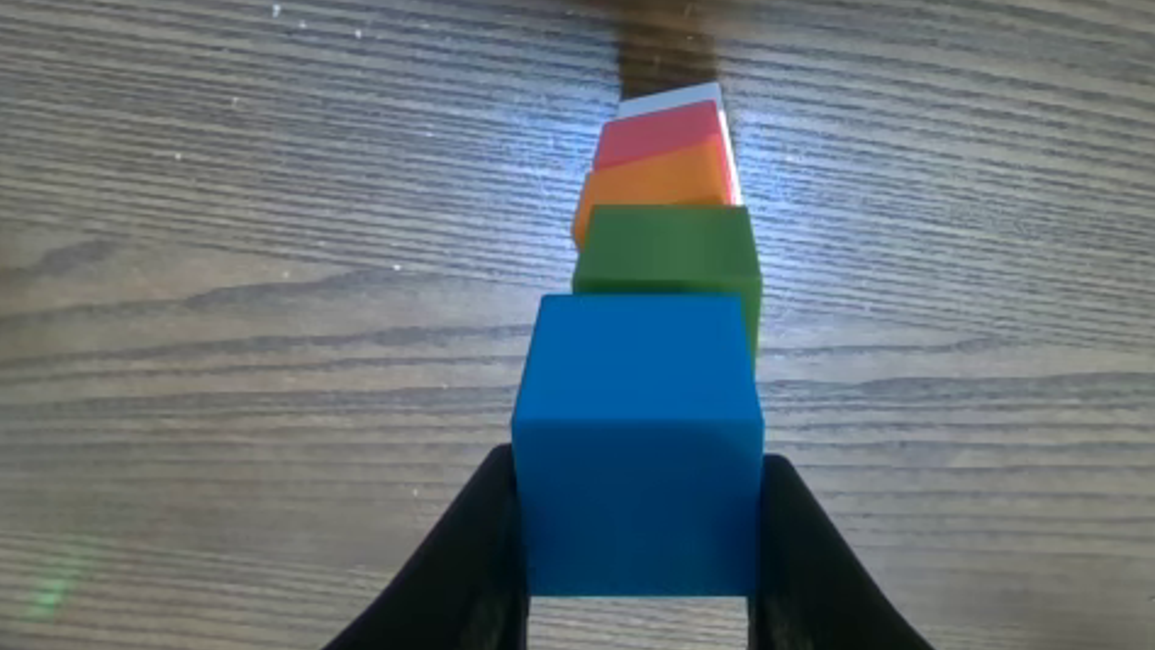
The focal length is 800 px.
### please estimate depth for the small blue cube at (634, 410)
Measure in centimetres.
8.0 cm

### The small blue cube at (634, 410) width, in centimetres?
2.5 cm

